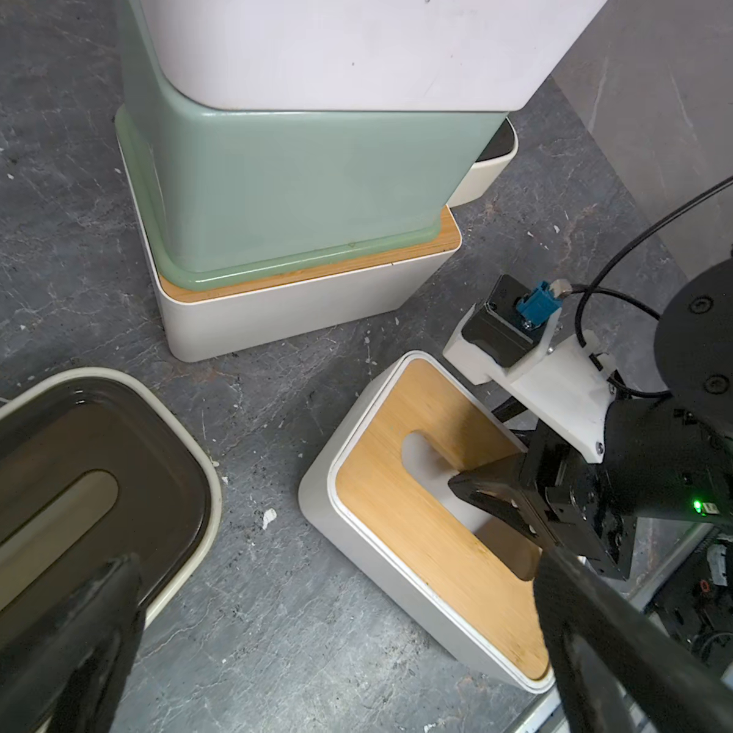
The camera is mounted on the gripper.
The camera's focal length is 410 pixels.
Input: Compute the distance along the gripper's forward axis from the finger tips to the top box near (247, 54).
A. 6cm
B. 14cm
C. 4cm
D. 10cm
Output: D. 10cm
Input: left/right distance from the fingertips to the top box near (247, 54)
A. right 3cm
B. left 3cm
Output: B. left 3cm
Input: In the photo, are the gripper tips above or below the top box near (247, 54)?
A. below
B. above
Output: A. below
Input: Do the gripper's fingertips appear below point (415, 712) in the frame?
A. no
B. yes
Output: A. no
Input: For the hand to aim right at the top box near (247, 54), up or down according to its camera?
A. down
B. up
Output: B. up
